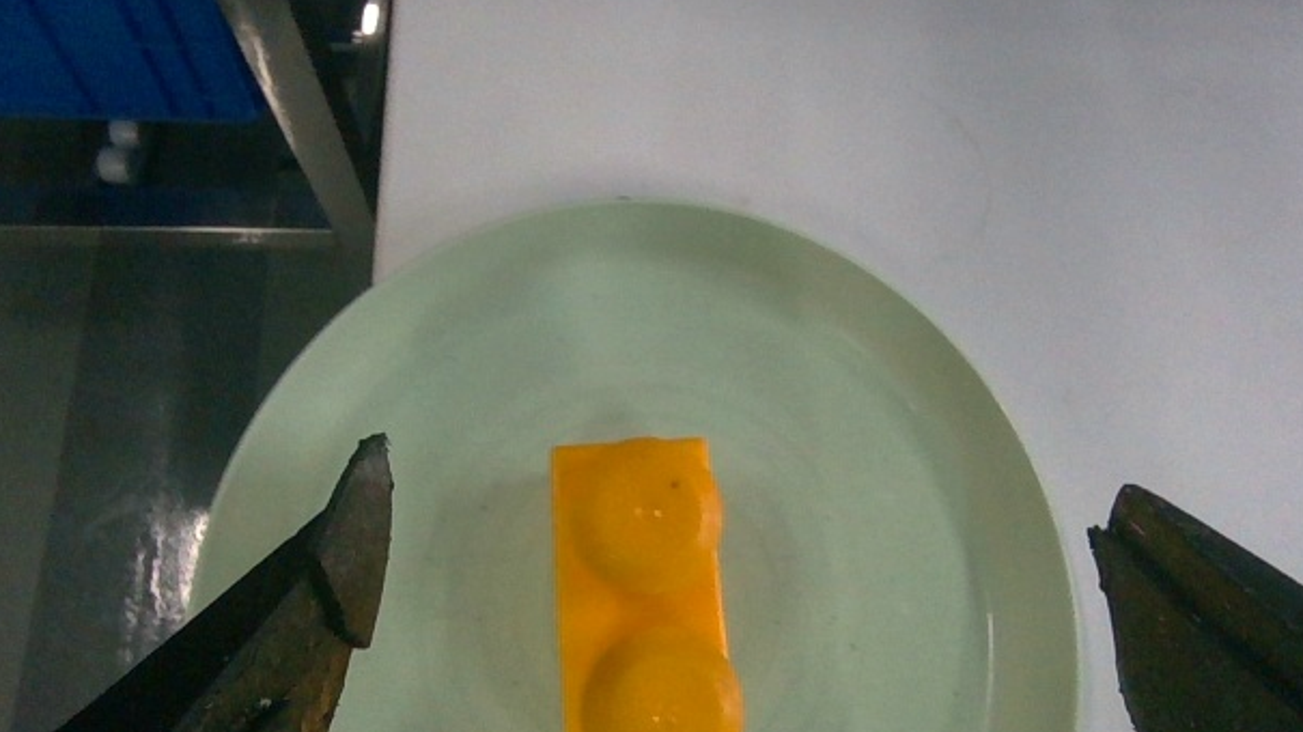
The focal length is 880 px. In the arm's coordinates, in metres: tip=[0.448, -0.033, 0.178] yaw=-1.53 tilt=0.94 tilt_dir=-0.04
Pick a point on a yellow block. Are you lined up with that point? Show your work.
Yellow block: at (649, 681)
Where the gripper would land, going straight down: (690, 587)
Offset right in the picture ≈ -0.007 m
Offset up in the picture ≈ -0.015 m
Picture right, in the arm's axes = (cos(yaw), sin(yaw)) = (cos(-1.53), sin(-1.53)) = (0.041, -0.999)
Picture up, in the arm's axes = (-sin(yaw), cos(yaw)) = (0.999, 0.041)
Move = offset right × picture right + offset up × picture up = -0.007 × (0.041, -0.999) + (-0.015) × (0.999, 0.041) = (-0.015, 0.006) m
Goal = tip + move = (0.448, -0.033) + (-0.015, 0.006) = (0.433, -0.027) m
Distance to move = √((-0.015)² + 0.006²) = 0.016 m
Lined up (within 0.02 m)? 0.016 < 0.02, so yes
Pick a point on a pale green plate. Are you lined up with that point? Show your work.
Pale green plate: at (897, 595)
Where the gripper would land, going straight down: (690, 587)
Offset right in the picture ≈ 0.054 m
Offset up in the picture ≈ 0.005 m
Picture right, in the arm's axes = (cos(yaw), sin(yaw)) = (cos(-1.53), sin(-1.53)) = (0.041, -0.999)
Picture up, in the arm's axes = (-sin(yaw), cos(yaw)) = (0.999, 0.041)
Move = offset right × picture right + offset up × picture up = 0.054 × (0.041, -0.999) + 0.005 × (0.999, 0.041) = (0.007, -0.054) m
Goal = tip + move = (0.448, -0.033) + (0.007, -0.054) = (0.455, -0.087) m
Distance to move = √(0.007² + (-0.054)²) = 0.054 m
Lined up (within 0.02 m)? 0.054 ≥ 0.02, so no
